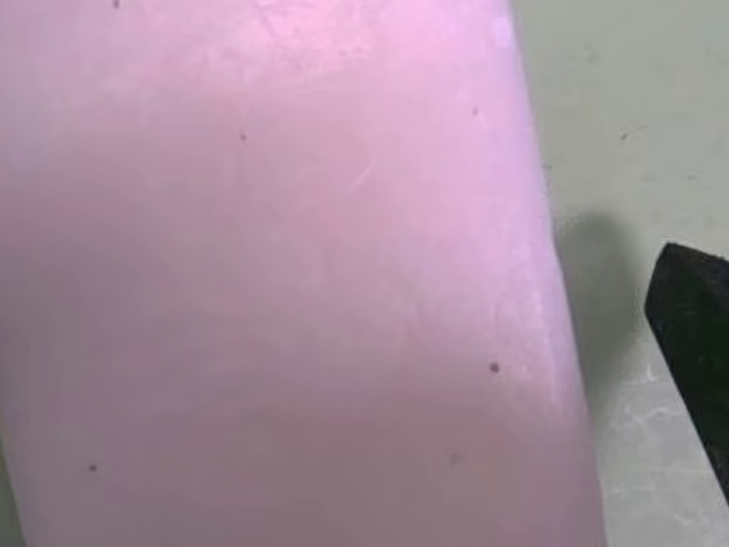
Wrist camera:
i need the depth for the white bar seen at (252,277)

About 10.7 cm.

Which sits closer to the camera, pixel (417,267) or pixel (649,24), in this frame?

Pixel (417,267).

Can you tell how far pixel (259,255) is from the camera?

About 10.7 cm.

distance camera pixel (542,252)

About 11.4 cm.

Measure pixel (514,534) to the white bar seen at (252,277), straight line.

About 3.7 cm.

